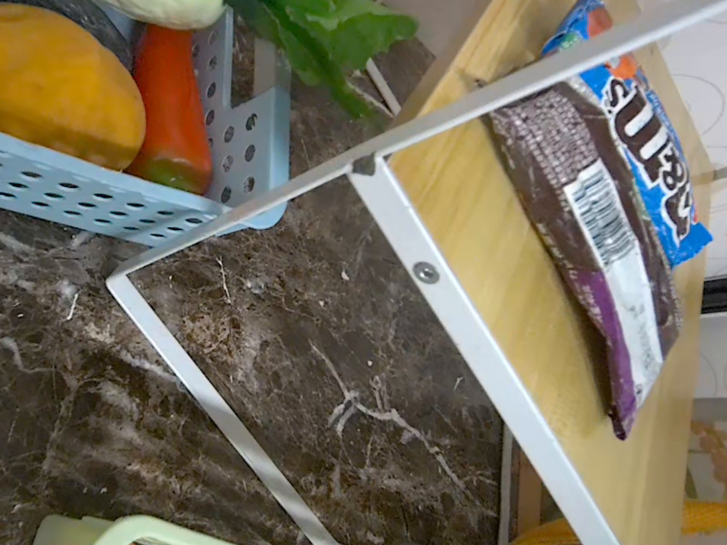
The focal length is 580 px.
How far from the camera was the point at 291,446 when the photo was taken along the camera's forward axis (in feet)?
1.105

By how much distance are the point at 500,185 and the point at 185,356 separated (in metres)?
0.168

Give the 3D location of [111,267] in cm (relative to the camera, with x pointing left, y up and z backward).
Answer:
(12.4, 0.2, -26.5)

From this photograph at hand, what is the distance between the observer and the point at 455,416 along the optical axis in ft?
1.531

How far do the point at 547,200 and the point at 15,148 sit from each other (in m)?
0.173

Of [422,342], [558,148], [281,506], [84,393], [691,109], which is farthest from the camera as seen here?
[691,109]

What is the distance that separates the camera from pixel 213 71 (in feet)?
0.945

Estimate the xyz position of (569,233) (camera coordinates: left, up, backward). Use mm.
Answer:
(-63, 12, -215)

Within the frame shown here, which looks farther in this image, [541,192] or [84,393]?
[84,393]

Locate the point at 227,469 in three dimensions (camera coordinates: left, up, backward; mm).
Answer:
(72, -97, -299)

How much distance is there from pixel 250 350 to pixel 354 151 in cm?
17.9

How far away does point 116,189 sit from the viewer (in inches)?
7.47

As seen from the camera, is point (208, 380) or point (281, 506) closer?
point (208, 380)

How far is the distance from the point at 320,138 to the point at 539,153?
8.77 inches

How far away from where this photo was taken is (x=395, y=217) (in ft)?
0.574

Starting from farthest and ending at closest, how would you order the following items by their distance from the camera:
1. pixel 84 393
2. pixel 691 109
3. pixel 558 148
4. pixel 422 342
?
pixel 691 109
pixel 422 342
pixel 84 393
pixel 558 148

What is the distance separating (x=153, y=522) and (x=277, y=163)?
0.144 metres

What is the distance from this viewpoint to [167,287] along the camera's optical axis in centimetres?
28.9

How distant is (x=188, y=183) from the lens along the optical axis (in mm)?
250

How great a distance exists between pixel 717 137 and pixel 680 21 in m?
0.600

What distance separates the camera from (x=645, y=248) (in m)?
0.231

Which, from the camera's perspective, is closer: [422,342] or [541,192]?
[541,192]

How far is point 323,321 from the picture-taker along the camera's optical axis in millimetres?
377
